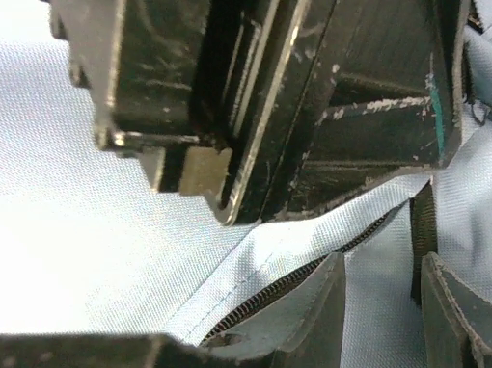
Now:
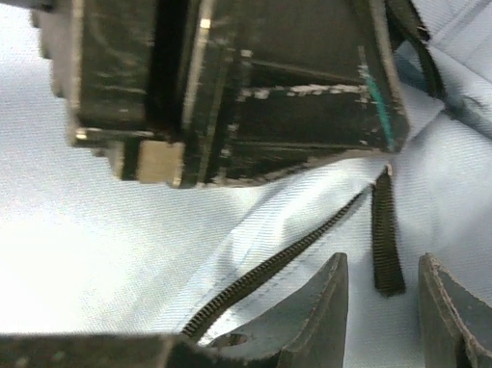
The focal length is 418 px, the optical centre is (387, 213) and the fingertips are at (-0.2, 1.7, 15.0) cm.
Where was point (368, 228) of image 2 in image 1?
[405, 235]
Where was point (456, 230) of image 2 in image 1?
out of view
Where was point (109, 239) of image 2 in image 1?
[119, 233]
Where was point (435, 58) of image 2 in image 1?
[488, 55]
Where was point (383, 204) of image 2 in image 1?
[423, 215]
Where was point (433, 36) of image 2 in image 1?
[486, 30]
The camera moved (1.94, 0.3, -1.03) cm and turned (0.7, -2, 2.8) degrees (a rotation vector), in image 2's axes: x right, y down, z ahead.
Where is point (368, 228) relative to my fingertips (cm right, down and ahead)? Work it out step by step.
In image 1: (405, 235)
Lens distortion: small
Corrected for the turn = (405, 235) rotated by (-0.7, 2, -2.8) degrees = (421, 239)
Disparity in x = 421 − 368 = 53 px
Pixels from centre = 421 − 387 = 34 px
Depth = (focal length × move right − pixels from centre × move ahead) ÷ disparity = (418 × 1.94 − 34 × (-1.03)) ÷ 53 = (810.92 − (-35.02)) ÷ 53 = 845.94 ÷ 53 = 16.0 cm
Right of the camera = (x − centre x) × depth ÷ focal length = (368 − 387) × 16.0 ÷ 418 = -0.7 cm
Down from the camera = (y − centre y) × depth ÷ focal length = (228 − 213) × 16.0 ÷ 418 = 0.6 cm
Offset = (right, down, depth) − fingertips = (-0.7, 0.6, 16.0) − (-0.2, 1.7, 15.0) = (-0.5, -1.1, 1.0) cm
If I closed now, would that point be between the fingertips? no
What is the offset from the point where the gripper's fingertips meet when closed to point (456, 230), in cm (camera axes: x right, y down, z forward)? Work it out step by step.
In image 1: out of view, so can't triangulate
Estimated depth ≈ 15.5 cm
Right of the camera = (x − centre x) × depth ÷ focal length = (456 − 387) × 15.5 ÷ 418 = 2.6 cm
Down from the camera = (y − centre y) × depth ÷ focal length = (230 − 213) × 15.5 ÷ 418 = 0.6 cm
Offset = (right, down, depth) − fingertips = (2.6, 0.6, 15.5) − (-0.2, 1.7, 15.0) = (2.8, -1.1, 0.5) cm
If I closed now, would that point be between the fingertips? maybe
